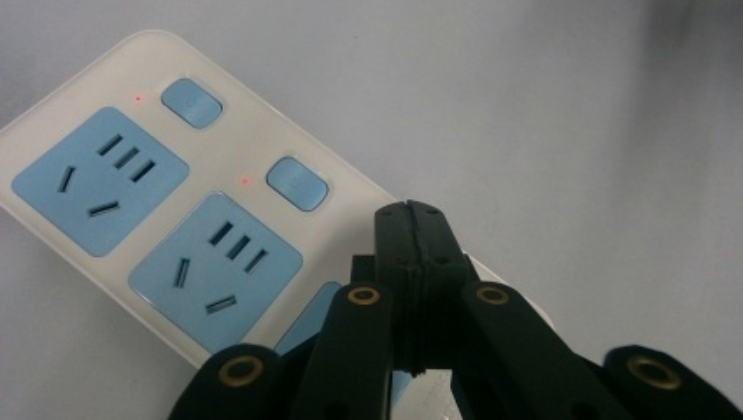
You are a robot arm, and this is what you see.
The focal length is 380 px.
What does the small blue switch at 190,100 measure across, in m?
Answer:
0.011 m.
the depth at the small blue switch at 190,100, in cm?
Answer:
11.9 cm.
